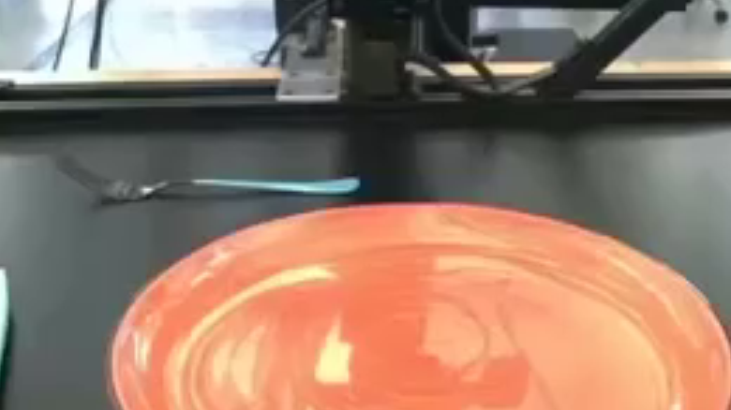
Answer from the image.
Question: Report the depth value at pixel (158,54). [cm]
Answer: Pixel (158,54) sits about 326.2 cm away.

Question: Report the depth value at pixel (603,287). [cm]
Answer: Pixel (603,287) sits about 43.8 cm away.

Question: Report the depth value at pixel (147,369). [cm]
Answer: Pixel (147,369) sits about 38.0 cm away.

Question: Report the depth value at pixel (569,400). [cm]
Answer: Pixel (569,400) sits about 37.4 cm away.

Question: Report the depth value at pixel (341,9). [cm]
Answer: Pixel (341,9) sits about 73.4 cm away.

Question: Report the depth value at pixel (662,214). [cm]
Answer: Pixel (662,214) sits about 56.4 cm away.

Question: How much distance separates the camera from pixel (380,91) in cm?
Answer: Pixel (380,91) sits about 74.8 cm away.

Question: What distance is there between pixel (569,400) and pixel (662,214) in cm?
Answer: The distance is about 22.6 cm.

